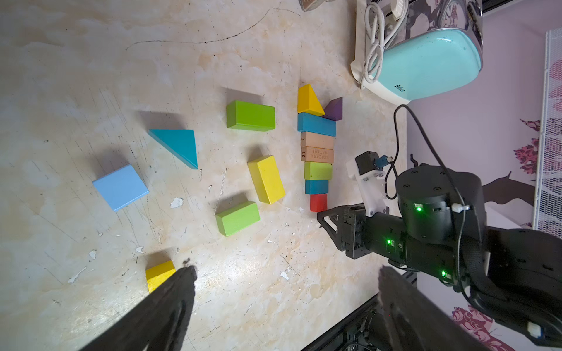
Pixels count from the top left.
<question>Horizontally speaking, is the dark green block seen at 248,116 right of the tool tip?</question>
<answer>no</answer>
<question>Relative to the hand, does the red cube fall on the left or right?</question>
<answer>right</answer>
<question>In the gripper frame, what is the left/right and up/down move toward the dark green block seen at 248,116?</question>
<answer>4.4 centimeters to the left; 3.0 centimeters up</answer>
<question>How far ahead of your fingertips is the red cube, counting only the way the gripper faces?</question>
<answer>23.4 centimeters</answer>
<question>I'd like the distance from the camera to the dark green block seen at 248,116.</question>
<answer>25.4 centimeters</answer>
